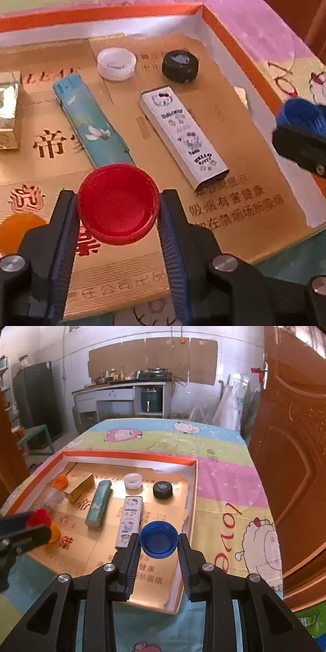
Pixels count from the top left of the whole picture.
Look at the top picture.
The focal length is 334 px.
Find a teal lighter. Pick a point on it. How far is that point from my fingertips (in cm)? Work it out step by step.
Where the fingertips would meet: pixel (119, 200), depth: about 13.1 cm
Teal lighter: pixel (89, 126), depth: about 21.2 cm
Ahead = object depth - fingertip depth = 21.2 - 13.1 = 8.1 cm
Right of the fingertips: about -2.0 cm
Down from the fingertips: about -2.7 cm
Total distance = sqrt(ahead^2 + right^2 + down^2) = sqrt(8.1^2 + (-2.0)^2 + (-2.7)^2) = 8.8 cm
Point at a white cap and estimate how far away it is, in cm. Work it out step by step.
Pixel: (116, 63)
Edges: (96, 64), (136, 64)
Size in the image = 136 - 96 = 40 px
True size: about 3.1 cm
Distance from the camera = focal length * true size / size in the image = 334 * 3.1 / 40 = 25.9 cm
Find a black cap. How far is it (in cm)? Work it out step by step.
Pixel: (181, 67)
Edges: (161, 66), (199, 66)
Size in the image = 199 - 161 = 38 px
True size: about 3.1 cm
Distance from the camera = focal length * true size / size in the image = 334 * 3.1 / 38 = 27.2 cm
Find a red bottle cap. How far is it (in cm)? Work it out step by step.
Pixel: (118, 210)
Edges: (119, 164), (119, 246)
Size in the image = 246 - 164 = 82 px
True size: about 3.1 cm
Distance from the camera = focal length * true size / size in the image = 334 * 3.1 / 82 = 12.6 cm
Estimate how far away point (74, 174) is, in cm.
20.2
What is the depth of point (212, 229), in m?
0.187
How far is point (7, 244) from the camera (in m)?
0.158
